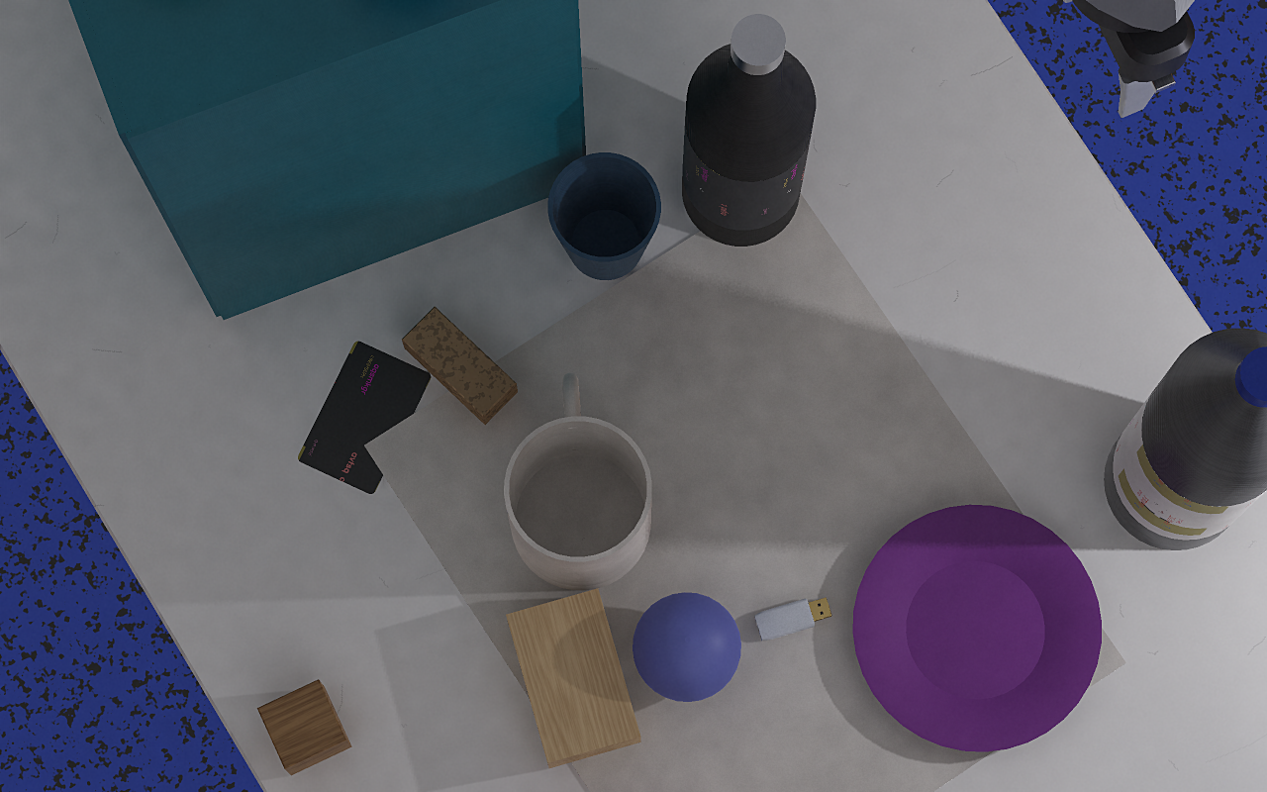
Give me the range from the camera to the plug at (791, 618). Approximately 2.0 m.
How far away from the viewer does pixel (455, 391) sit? It's roughly 2.0 m from the lens.
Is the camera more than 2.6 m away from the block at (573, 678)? No.
